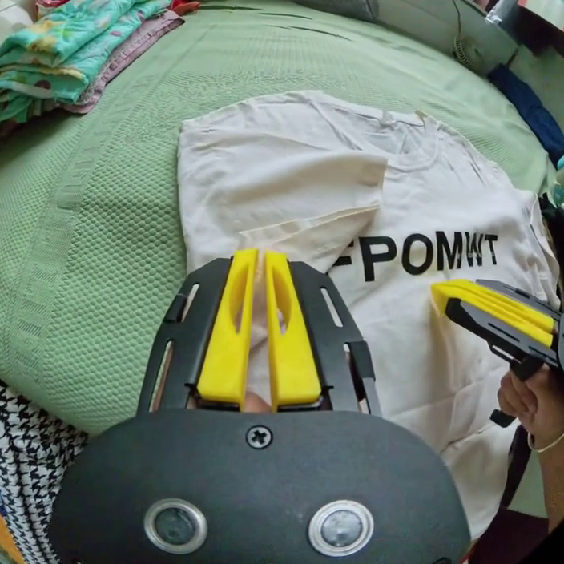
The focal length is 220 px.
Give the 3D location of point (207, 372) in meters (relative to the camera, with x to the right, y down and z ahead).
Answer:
(-0.024, 0.030, 0.068)

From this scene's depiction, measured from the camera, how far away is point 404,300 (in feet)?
0.659

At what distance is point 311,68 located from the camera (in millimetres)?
282

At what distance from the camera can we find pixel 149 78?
24.7 cm

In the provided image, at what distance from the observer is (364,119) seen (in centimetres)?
24.1

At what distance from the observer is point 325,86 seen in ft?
0.864

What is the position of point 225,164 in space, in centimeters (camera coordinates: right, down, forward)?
(-5.2, -10.9, 18.8)

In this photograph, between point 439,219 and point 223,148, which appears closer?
point 223,148

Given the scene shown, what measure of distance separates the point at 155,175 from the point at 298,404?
23.6 centimetres

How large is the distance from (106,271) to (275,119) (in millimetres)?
242

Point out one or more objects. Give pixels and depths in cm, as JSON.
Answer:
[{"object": "folded-in sleeve", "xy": [300, 189], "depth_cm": 19.8}, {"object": "white t-shirt", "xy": [405, 341], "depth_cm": 19.4}]

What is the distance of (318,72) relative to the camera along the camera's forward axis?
27.9 cm

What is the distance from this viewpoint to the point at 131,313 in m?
0.172

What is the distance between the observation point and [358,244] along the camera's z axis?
7.89 inches

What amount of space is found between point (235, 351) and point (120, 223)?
0.197m

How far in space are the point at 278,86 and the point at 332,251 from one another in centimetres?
26.5

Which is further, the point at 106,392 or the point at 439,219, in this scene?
the point at 439,219
